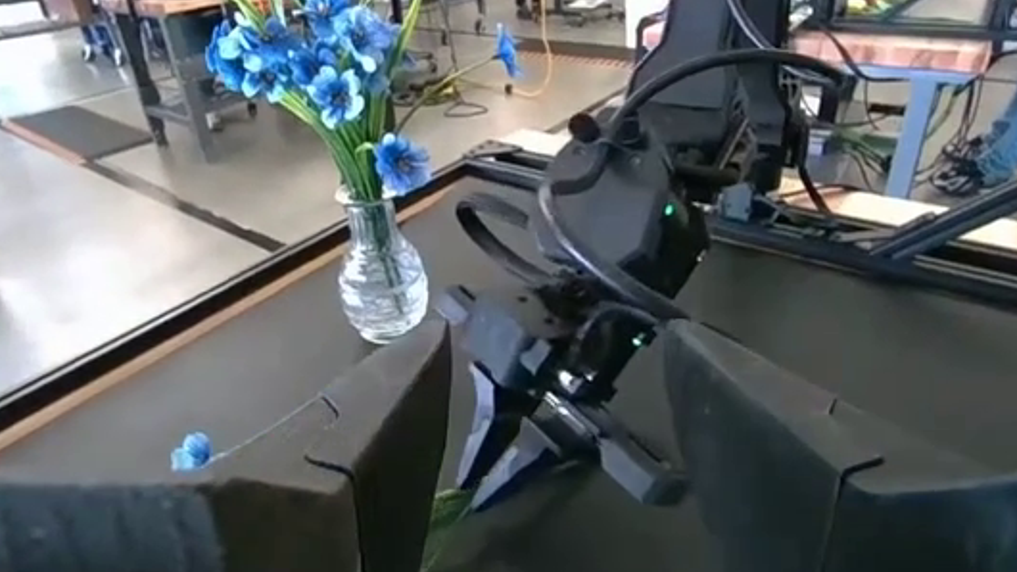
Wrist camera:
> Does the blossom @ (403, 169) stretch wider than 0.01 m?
yes
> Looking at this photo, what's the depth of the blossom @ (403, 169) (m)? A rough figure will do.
~0.36 m
